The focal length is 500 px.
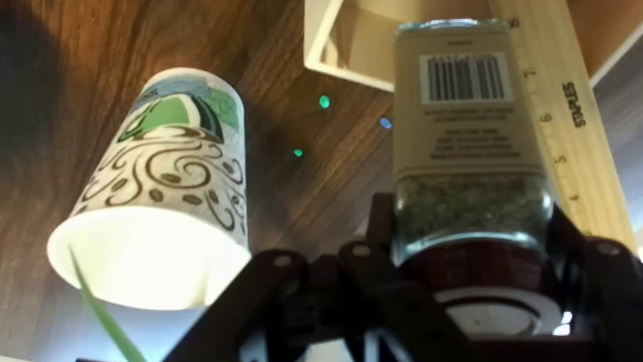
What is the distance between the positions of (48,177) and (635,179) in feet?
1.44

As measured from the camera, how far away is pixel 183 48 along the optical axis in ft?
0.93

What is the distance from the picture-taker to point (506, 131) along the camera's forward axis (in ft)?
0.46

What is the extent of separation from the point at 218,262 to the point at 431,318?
0.20 metres

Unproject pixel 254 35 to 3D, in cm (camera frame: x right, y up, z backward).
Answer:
(-3.6, 8.0, -27.7)

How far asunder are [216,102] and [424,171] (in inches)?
6.81

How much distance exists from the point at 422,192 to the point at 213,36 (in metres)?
0.19

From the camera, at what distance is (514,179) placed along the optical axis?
0.435 feet

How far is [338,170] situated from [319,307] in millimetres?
251

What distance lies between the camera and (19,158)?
35.4cm

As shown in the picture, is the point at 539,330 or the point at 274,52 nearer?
the point at 539,330

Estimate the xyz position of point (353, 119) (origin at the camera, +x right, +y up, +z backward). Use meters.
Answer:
(0.021, 0.040, -0.326)

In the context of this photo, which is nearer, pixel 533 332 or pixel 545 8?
pixel 533 332

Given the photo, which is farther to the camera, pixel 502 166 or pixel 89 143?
pixel 89 143

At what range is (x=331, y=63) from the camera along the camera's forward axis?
216 millimetres

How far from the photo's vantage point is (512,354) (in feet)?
0.29

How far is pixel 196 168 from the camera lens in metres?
0.24

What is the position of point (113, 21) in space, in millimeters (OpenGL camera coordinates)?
(-108, 84, -272)

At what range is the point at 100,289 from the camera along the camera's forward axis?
26.1 centimetres

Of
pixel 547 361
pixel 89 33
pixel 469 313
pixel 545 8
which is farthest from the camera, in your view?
pixel 89 33

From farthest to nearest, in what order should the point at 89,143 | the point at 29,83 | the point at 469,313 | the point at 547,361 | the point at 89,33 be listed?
the point at 89,143 → the point at 29,83 → the point at 89,33 → the point at 469,313 → the point at 547,361

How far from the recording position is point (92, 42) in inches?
11.08

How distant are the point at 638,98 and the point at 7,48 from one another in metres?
0.38
